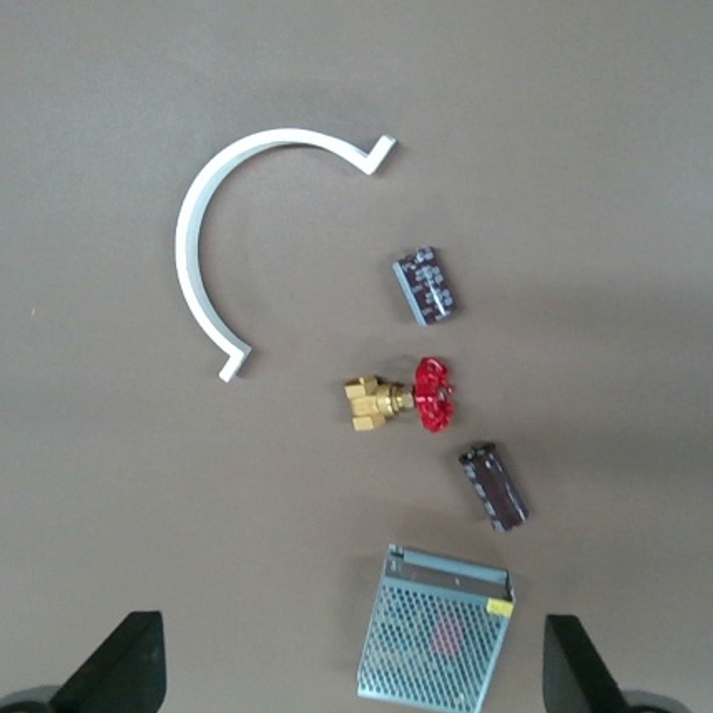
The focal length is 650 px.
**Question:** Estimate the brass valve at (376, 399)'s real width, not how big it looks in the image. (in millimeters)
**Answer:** 44 millimeters

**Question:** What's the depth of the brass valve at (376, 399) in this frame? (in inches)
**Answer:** 17.9 inches

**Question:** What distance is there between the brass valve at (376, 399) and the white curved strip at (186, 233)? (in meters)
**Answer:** 0.170 meters

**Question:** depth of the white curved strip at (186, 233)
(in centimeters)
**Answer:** 43.2 centimeters

